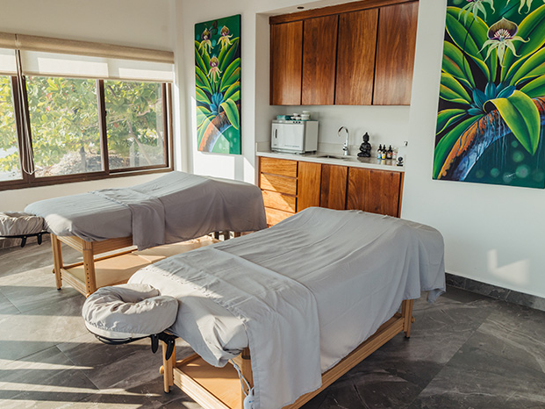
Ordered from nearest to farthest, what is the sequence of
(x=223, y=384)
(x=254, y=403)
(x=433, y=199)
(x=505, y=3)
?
(x=254, y=403), (x=223, y=384), (x=505, y=3), (x=433, y=199)

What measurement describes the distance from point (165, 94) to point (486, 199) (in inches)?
159

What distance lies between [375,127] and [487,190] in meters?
1.45

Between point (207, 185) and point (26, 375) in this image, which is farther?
point (207, 185)

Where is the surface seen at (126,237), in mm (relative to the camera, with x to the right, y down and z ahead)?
(-1106, 249, 3151)

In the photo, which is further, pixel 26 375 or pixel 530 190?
pixel 530 190

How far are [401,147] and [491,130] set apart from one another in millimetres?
1126

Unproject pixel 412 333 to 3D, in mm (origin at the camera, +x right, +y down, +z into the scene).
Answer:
(903, 834, 2736)

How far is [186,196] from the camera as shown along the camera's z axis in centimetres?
351

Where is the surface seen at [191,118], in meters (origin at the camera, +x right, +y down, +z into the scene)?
(-1.08, -1.15, 5.57)

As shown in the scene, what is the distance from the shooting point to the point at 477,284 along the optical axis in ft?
11.0

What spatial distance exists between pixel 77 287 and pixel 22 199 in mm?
1803

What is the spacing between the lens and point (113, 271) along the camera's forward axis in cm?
345

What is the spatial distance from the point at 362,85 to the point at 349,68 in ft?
0.74

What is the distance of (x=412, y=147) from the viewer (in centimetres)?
355

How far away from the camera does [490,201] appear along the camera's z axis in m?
3.22

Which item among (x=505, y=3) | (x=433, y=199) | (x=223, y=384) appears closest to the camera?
(x=223, y=384)

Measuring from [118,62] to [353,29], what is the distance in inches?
106

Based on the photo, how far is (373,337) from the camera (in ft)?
7.79

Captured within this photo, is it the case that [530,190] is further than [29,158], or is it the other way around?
[29,158]

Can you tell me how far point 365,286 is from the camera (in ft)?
6.75

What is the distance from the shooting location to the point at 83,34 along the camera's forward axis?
4555 mm

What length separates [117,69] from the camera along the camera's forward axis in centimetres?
485
